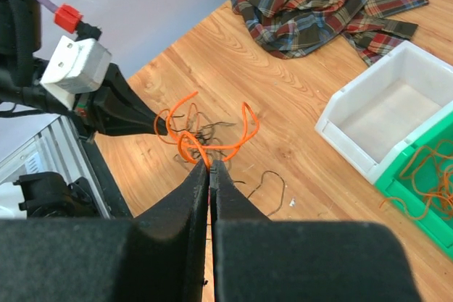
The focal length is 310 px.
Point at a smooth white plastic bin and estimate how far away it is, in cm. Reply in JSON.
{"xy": [412, 88], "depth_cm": 49.9}
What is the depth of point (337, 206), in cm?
45.0
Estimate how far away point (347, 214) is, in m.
0.44
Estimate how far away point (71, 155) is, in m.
0.68
